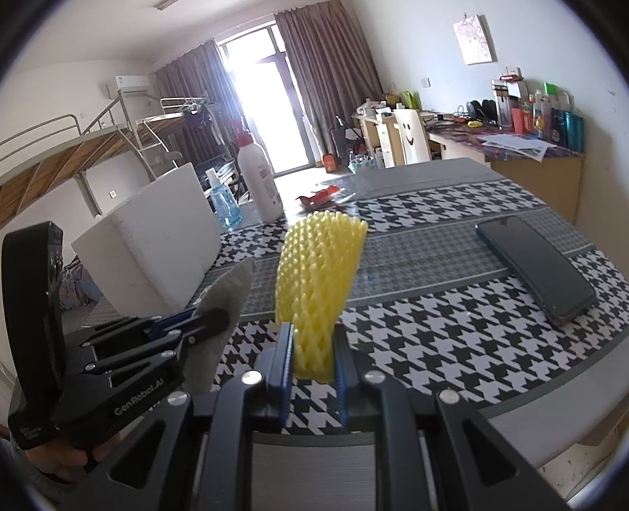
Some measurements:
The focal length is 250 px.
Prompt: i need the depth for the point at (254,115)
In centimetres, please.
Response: 337.7 cm.

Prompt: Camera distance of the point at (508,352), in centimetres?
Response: 13.1 cm.

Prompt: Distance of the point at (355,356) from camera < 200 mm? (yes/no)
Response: Yes.

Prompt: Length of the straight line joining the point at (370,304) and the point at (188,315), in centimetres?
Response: 15.5 cm.

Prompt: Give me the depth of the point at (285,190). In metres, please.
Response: 3.147 m.

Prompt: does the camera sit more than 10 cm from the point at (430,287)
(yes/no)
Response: Yes.

